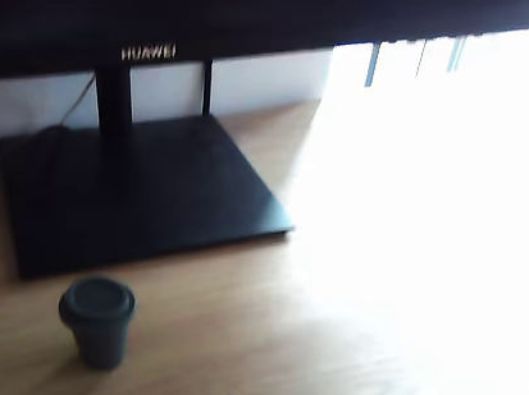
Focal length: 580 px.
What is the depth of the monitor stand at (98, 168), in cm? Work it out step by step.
True span ≈ 17.8 cm
Edge pixels: (4, 186), (234, 143)
Span in the image = sqrt((234 - 4)^2 + (186 - 143)^2) = 234 px
Depth = focal length * true span / span in the image = 580 * 17.8 / 234 = 44.1 cm
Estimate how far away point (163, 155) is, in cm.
44.5
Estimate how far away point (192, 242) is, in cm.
36.8
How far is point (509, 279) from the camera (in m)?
0.356
